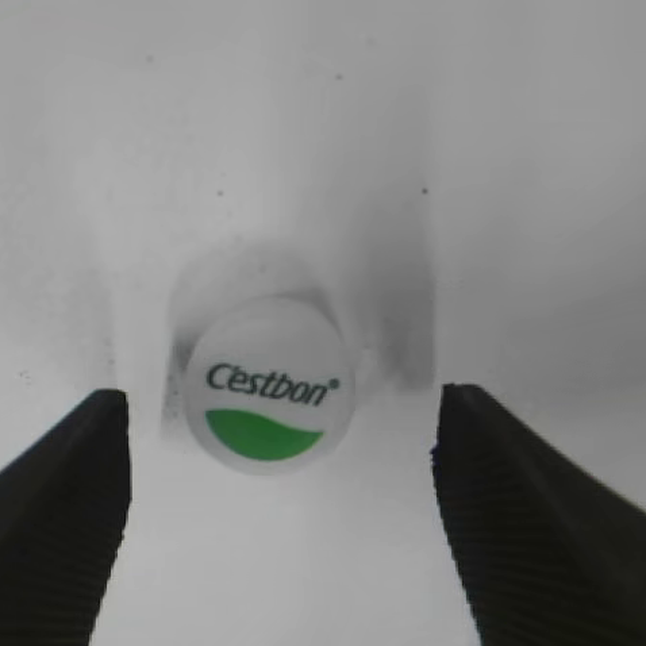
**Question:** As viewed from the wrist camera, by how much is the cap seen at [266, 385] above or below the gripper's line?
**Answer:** up by 1.5 centimeters

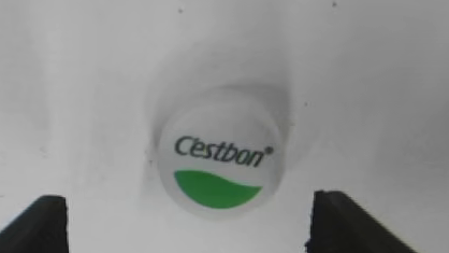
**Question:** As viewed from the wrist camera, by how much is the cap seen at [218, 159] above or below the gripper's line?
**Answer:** up by 1.8 centimeters

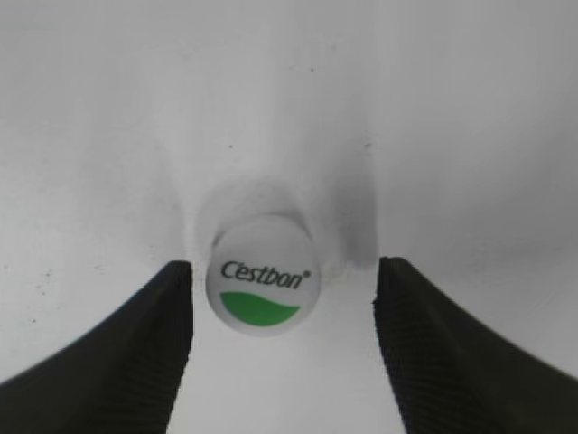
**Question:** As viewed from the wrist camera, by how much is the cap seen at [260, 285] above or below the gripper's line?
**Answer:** up by 0.9 centimeters

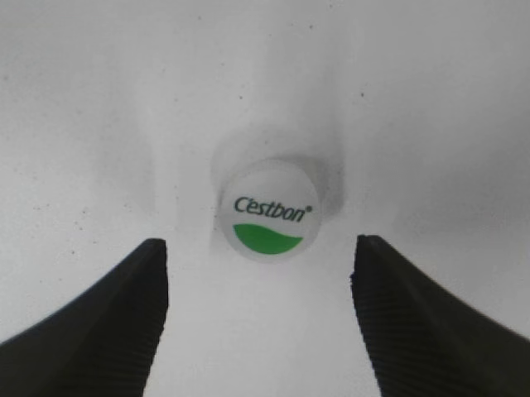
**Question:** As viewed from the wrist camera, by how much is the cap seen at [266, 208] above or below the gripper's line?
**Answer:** up by 2.0 centimeters

